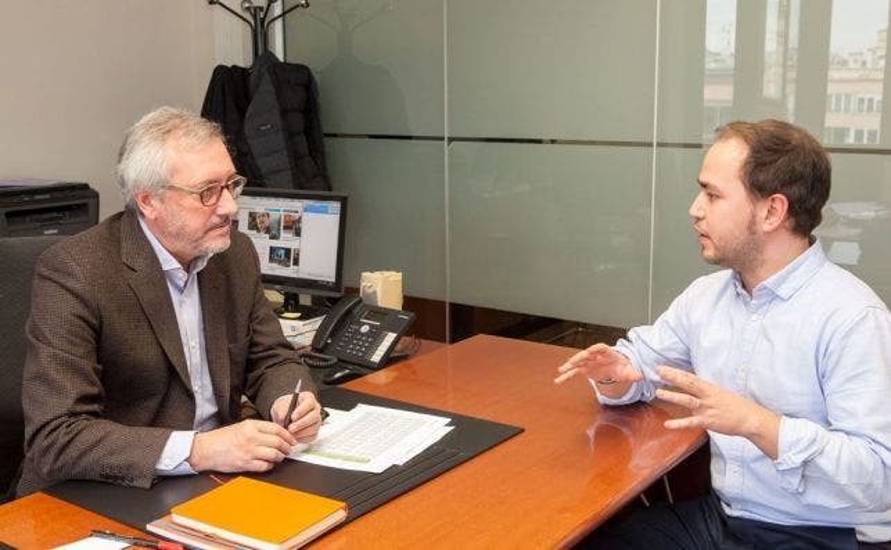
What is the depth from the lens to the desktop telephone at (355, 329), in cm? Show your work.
Edge pixels: (319, 325), (397, 345)
True size across the line of sight ≈ 22.3 cm
Apparent size = √((397 - 319)² + (345 - 325)²) = 81 px
Focal length ≈ 940 px
Distance from the camera = focal length × true size / apparent size = 940 × 22.3 / 81 = 258.8 cm
